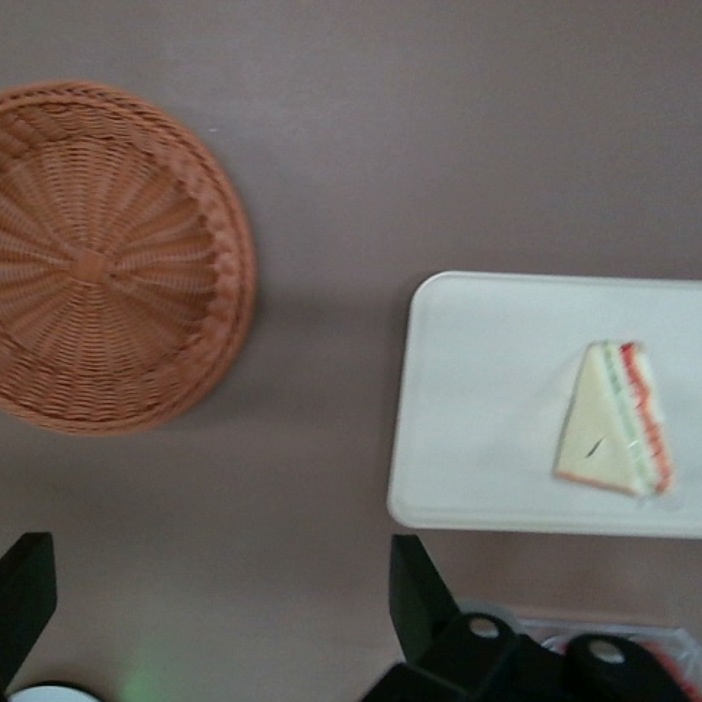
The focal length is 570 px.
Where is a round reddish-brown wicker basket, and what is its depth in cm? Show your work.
Position in the image: (78, 245)
Endpoints: (79, 82), (79, 433)
Apparent size = 433 − 82 = 351 px
Physical size ≈ 28.9 cm
Distance from the camera = focal length × physical size ÷ apparent size = 570 × 28.9 ÷ 351 = 46.9 cm
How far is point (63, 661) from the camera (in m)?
0.660
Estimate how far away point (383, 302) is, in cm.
53.1
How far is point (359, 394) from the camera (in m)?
0.558
